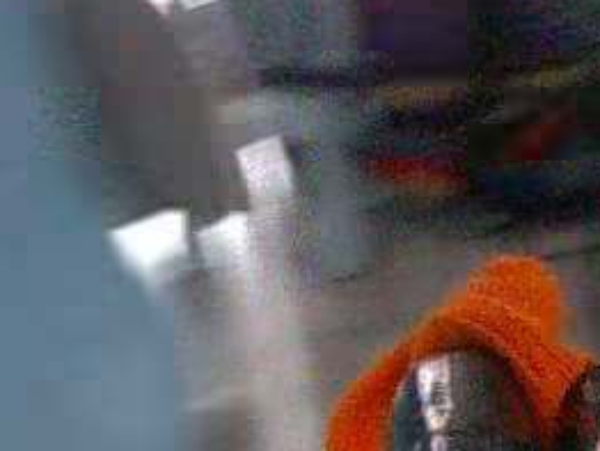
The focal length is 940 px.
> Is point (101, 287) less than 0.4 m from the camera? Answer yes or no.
No.
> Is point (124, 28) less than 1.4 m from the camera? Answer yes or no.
Yes.
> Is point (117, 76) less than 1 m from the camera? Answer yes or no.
Yes.
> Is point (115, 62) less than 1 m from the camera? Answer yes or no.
Yes.
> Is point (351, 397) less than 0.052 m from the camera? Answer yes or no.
No.
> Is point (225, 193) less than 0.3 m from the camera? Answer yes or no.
No.
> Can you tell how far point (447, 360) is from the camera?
~0.084 m.
